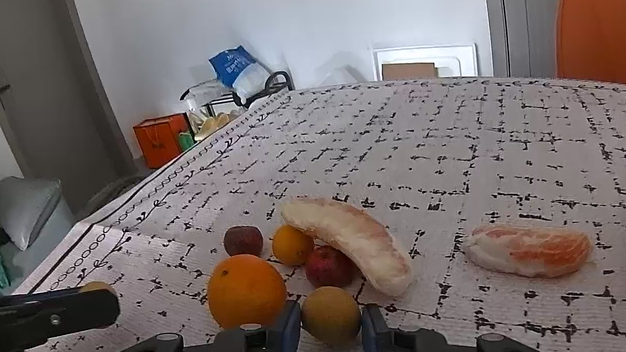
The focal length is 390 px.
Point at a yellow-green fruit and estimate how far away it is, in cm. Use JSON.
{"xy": [329, 310], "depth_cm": 13.7}
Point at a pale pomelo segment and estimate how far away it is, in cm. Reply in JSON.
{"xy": [344, 226], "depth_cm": 20.2}
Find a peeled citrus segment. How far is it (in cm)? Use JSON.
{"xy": [513, 249], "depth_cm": 17.4}
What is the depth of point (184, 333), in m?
0.199
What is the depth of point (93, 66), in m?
2.099
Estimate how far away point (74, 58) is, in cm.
201.2
